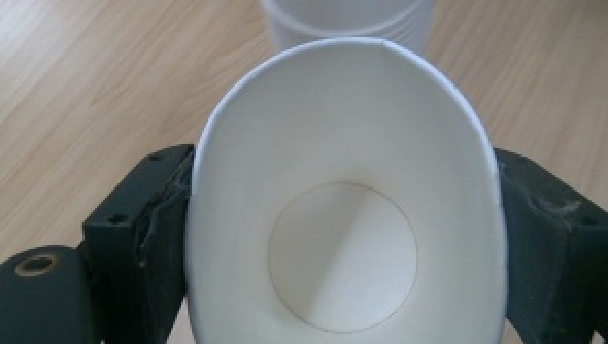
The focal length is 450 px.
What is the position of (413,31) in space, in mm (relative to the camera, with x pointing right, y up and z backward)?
(44, 57, -182)

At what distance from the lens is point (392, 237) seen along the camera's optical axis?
0.129 metres

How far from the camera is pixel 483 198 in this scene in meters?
0.095

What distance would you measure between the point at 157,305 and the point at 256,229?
0.049 meters

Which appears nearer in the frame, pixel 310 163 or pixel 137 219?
pixel 137 219

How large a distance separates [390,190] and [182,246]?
64 millimetres

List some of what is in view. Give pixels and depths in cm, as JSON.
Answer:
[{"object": "cup", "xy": [343, 246], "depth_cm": 13.2}]

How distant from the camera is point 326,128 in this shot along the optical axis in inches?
4.64

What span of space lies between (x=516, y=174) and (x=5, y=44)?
353 mm

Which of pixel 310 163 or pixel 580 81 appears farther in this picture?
pixel 580 81

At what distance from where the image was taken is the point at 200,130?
273 millimetres

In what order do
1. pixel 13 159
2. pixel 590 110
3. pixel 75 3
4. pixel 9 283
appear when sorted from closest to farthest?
pixel 9 283, pixel 590 110, pixel 13 159, pixel 75 3

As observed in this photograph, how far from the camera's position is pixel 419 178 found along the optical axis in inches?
4.59

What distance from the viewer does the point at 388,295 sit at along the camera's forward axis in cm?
12.3

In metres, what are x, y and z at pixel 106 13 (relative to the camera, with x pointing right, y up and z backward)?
(-0.139, 0.112, -0.317)

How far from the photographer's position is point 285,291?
0.427 ft

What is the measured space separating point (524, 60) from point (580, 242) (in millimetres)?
225

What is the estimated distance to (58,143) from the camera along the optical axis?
0.923 ft
